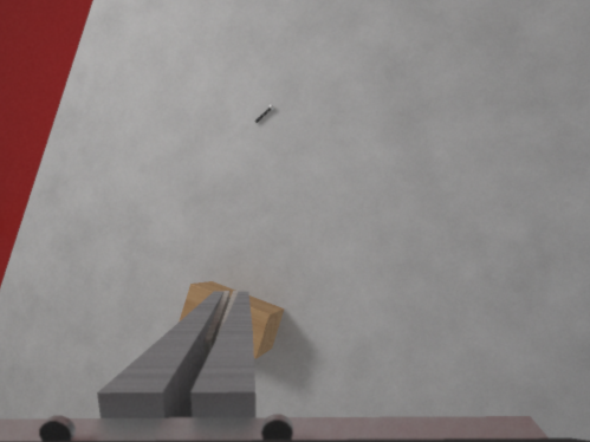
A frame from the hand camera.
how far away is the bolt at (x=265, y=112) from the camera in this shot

44.6 centimetres

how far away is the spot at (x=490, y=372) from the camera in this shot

36.2 centimetres

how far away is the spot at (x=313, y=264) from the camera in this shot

41.9 centimetres

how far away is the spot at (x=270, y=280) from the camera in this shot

43.0 centimetres

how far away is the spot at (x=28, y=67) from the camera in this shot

176.7 centimetres

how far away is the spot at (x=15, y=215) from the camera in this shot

170.2 centimetres

